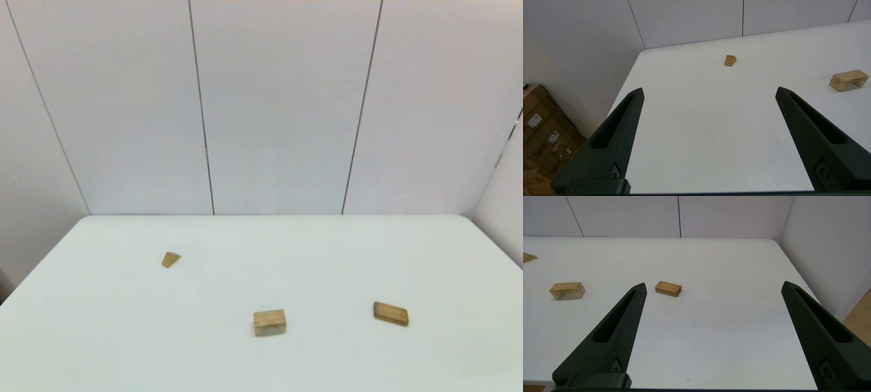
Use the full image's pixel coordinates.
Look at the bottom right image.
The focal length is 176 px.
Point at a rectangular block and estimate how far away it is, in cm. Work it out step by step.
Pixel: (668, 288)
Edges: (656, 285), (680, 291)
Apparent size = √((680 - 656)² + (291 - 285)²) = 25 px
Real size ≈ 5.9 cm
Distance from the camera = focal length · real size / apparent size = 176 · 5.9 / 25 = 41.5 cm
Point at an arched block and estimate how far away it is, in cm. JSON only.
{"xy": [566, 290], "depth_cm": 38.2}
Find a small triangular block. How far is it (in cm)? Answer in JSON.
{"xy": [528, 257], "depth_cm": 55.1}
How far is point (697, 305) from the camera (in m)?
0.38
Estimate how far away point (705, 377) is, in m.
0.26
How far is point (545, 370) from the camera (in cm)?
26.9
